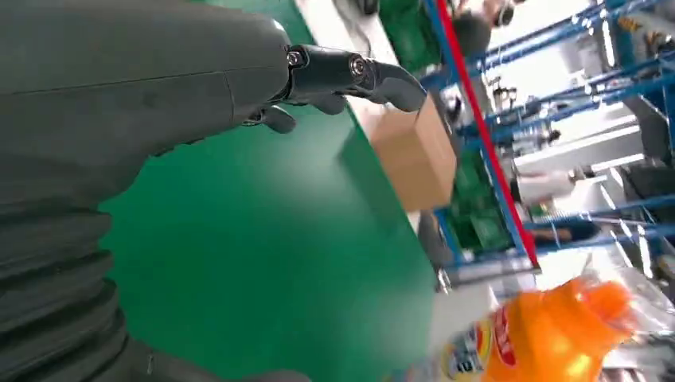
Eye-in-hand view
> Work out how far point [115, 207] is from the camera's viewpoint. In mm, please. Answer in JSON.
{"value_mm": 264}
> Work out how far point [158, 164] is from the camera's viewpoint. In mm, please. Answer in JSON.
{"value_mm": 309}
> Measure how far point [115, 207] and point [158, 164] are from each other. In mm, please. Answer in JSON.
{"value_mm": 59}
